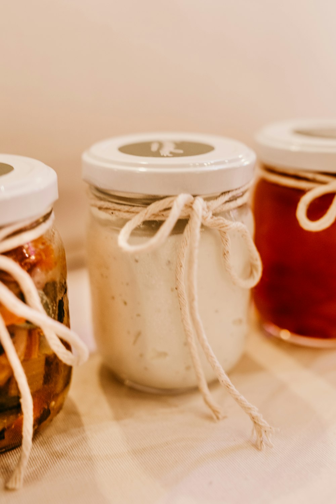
Quick check: width of the jar with white contents seen at [171, 258]?
A. 13 cm
B. 4 cm
C. 7 cm
D. 23 cm
-> C
Determine the length of the white screw-top lid seen at [168, 164].
A. 20 cm
B. 11 cm
C. 7 cm
-> C
How long does the white twine bow seen at [190, 287] measure from end to end?
A. 10 cm
B. 5 cm
-> A
Compute the depth of the white twine bow seen at [190, 287] in camera coordinates.
A. 51 cm
B. 26 cm
C. 18 cm
D. 36 cm
-> B
What is the maximum extent of the jar with white contents seen at [171, 258]?
A. 15 cm
B. 10 cm
-> B
